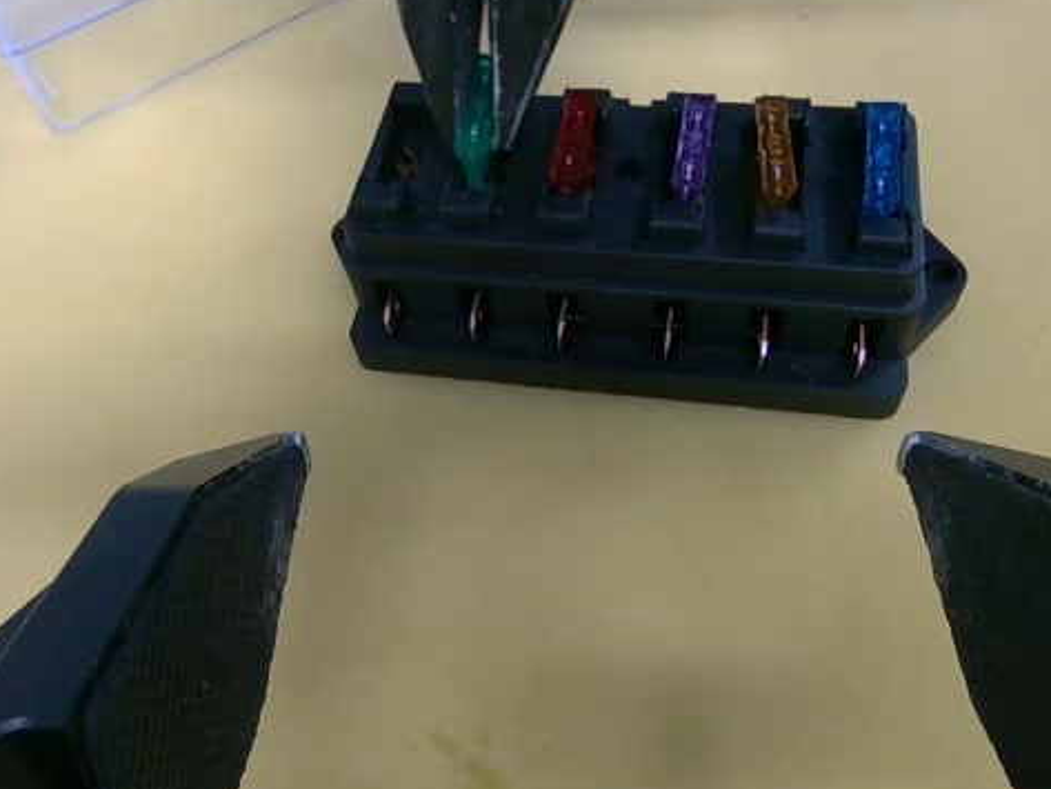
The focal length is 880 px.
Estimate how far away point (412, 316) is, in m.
0.153
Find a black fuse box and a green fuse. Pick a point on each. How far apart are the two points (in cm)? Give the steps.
Black fuse box: pixel (621, 290), depth ≈ 13.7 cm
Green fuse: pixel (476, 127), depth ≈ 12.8 cm
Offset in the image plane ≈ 3.2 cm
Depth offset = 13.7 − 12.8 = 0.9 cm
Total distance = √(offset in the image plane² + depth offset²) = √(3.2² + 0.9²) = 3.3 cm
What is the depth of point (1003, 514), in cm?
8.1
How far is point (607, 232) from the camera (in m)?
0.135
